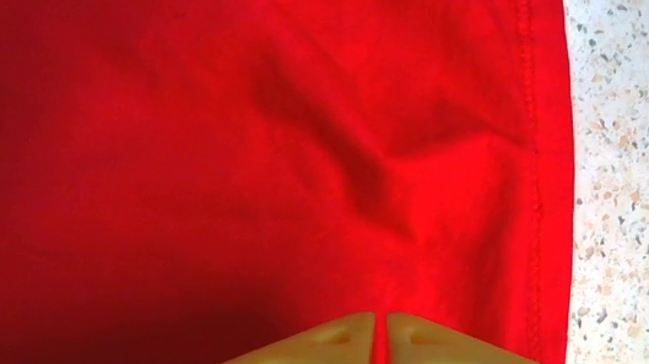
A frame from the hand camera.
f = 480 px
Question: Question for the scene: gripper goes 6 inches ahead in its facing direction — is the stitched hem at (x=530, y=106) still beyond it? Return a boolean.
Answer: False

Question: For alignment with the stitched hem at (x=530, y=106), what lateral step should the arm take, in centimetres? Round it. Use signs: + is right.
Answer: 5

